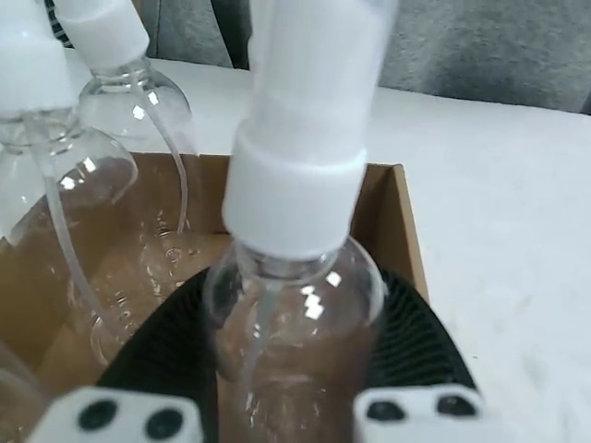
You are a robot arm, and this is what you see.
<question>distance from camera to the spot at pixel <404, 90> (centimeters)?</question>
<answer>32.4</answer>
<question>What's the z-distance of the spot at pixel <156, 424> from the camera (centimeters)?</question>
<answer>7.2</answer>
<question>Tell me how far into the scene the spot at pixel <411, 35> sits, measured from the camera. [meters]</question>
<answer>0.297</answer>
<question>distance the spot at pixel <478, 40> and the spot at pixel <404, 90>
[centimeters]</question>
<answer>6.1</answer>
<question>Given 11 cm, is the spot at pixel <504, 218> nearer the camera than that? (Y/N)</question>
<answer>N.</answer>
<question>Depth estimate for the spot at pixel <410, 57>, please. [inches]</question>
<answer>12.1</answer>
